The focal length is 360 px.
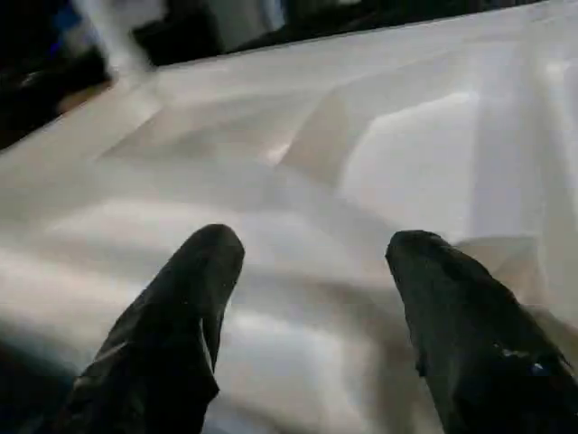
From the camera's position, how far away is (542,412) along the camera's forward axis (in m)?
0.050

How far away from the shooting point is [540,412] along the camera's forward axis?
0.164ft

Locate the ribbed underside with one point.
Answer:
(380, 153)

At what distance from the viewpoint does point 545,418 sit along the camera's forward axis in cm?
5.0

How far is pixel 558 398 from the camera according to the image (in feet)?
0.166
